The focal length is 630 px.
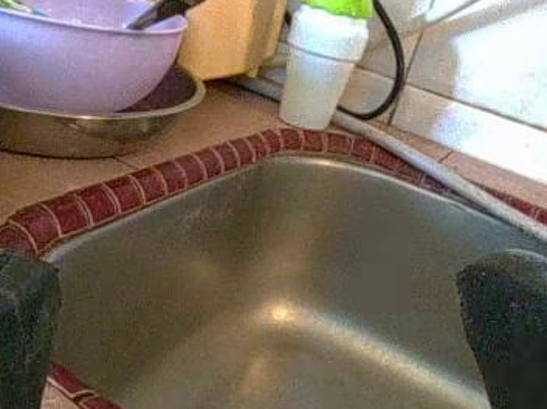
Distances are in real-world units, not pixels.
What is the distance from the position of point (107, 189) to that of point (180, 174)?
5.6cm

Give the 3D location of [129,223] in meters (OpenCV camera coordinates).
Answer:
(-0.072, 0.010, 0.304)

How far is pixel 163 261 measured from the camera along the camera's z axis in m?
0.346

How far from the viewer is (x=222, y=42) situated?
1.442 ft

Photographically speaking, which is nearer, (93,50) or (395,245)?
(93,50)

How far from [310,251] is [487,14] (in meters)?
0.222

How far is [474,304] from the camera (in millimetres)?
98

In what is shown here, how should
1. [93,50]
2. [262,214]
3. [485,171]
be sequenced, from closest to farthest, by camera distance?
[93,50] < [262,214] < [485,171]

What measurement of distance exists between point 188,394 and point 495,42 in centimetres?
34.3

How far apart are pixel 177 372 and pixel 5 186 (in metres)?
0.181

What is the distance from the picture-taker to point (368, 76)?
52.0cm

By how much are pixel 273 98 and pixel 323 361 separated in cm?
21.2

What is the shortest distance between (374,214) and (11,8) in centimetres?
27.4

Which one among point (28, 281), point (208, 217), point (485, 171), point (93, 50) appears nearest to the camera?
point (28, 281)

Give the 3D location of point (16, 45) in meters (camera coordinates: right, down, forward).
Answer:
(-0.125, -0.077, 0.293)

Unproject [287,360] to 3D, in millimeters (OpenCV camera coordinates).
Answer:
(9, 115, 455)

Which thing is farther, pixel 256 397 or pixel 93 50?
pixel 256 397

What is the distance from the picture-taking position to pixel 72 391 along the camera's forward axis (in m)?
0.169

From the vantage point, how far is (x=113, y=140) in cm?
30.8

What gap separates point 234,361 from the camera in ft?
1.418

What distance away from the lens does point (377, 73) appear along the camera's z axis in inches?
20.40

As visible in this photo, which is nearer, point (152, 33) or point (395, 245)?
point (152, 33)

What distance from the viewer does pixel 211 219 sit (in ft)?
1.250
